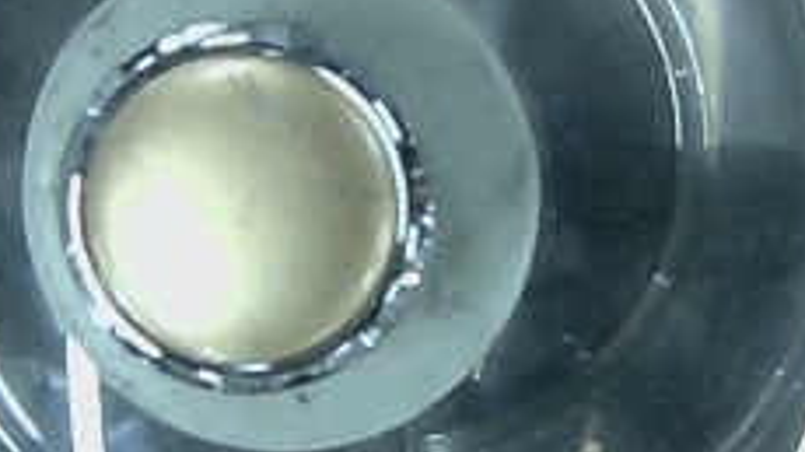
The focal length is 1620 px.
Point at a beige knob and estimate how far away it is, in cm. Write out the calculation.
Location: (239, 187)
Endpoints: (82, 210), (404, 210)
Apparent span = 404 − 82 = 322 px
Physical span ≈ 3.8 cm
Distance = focal length × physical span ÷ apparent span = 1620 × 3.8 ÷ 322 = 19.1 cm
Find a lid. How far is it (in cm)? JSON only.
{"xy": [309, 110], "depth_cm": 19.1}
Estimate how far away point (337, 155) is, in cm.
19.1
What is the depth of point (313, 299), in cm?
19.2
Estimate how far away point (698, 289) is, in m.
0.331
